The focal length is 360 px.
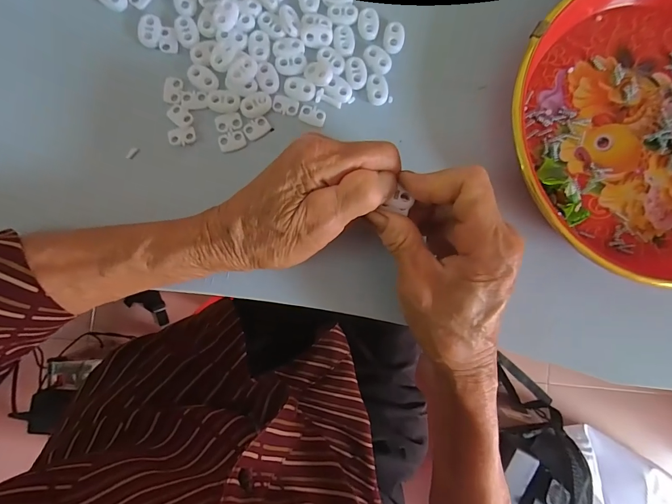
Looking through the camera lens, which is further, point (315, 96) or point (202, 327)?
point (202, 327)

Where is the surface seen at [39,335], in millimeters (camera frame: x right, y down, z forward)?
(-179, 50, 219)

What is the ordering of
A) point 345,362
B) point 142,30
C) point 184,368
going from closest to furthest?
point 142,30, point 184,368, point 345,362

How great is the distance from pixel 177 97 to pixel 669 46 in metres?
0.356

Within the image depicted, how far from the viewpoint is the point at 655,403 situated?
1076 mm

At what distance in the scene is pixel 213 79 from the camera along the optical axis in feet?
0.816

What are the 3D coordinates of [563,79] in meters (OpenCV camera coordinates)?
(0.165, -0.125, 0.263)

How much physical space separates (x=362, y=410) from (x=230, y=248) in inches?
9.63

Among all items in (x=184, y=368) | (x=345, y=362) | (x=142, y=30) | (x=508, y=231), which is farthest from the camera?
(x=345, y=362)

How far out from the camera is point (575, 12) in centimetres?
24.9

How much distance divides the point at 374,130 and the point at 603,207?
173mm

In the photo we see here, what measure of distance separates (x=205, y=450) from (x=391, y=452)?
202 millimetres

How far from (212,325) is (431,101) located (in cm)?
31.4

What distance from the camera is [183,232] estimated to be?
0.203 meters

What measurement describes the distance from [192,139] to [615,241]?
305 millimetres

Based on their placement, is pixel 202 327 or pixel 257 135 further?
pixel 202 327

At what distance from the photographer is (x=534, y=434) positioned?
65.9 centimetres

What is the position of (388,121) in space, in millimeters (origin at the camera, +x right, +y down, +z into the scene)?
(38, -94, 262)

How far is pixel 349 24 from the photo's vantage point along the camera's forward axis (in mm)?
257

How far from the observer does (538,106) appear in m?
0.261

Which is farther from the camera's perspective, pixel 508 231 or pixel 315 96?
pixel 315 96

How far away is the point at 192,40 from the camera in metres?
0.249

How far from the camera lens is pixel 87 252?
0.649 ft
